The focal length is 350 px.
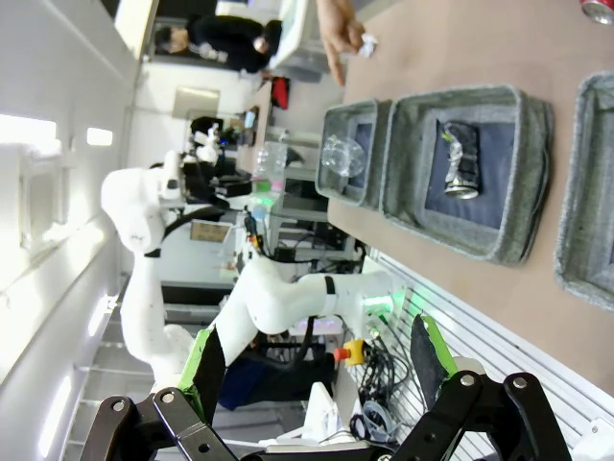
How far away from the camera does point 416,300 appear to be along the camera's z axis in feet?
2.753

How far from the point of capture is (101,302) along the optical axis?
4039mm

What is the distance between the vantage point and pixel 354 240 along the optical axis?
8.616ft

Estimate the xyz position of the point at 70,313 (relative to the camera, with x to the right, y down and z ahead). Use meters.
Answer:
(-2.425, 0.763, 3.004)

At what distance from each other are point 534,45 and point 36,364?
10.957 ft

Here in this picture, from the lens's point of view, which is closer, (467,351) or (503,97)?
(503,97)

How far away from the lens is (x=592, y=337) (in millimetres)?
290

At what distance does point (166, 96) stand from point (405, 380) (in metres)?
5.882

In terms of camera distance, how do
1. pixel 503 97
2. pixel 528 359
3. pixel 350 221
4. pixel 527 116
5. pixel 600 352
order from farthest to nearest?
pixel 350 221, pixel 528 359, pixel 503 97, pixel 527 116, pixel 600 352

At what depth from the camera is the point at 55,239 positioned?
8.481ft

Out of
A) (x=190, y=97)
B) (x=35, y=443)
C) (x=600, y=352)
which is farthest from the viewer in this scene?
(x=190, y=97)

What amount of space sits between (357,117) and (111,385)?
3584mm

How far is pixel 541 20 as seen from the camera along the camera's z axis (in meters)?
0.342

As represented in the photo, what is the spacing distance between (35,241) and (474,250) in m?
2.865

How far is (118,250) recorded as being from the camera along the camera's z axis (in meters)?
4.929

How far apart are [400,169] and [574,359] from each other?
0.430 metres

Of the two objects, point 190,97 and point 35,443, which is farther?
point 190,97

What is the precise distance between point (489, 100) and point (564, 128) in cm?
12.3

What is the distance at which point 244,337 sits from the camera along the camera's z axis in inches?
34.17

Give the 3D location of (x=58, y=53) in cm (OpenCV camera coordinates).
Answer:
(-213.5, -160.1, 217.5)

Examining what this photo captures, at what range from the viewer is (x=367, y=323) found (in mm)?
931

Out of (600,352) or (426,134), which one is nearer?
(600,352)

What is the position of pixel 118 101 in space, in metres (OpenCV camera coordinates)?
(-2.716, -1.998, 4.329)
